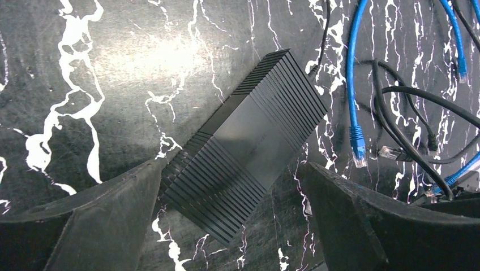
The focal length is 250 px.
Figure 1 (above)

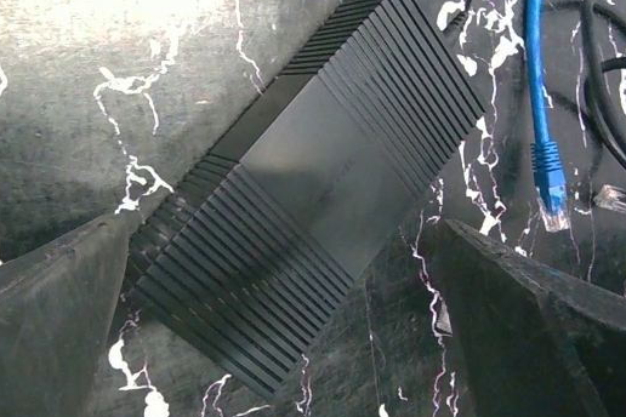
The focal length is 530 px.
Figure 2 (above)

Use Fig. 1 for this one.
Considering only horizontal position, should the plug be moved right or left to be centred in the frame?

left

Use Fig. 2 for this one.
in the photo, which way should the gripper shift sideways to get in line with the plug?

right

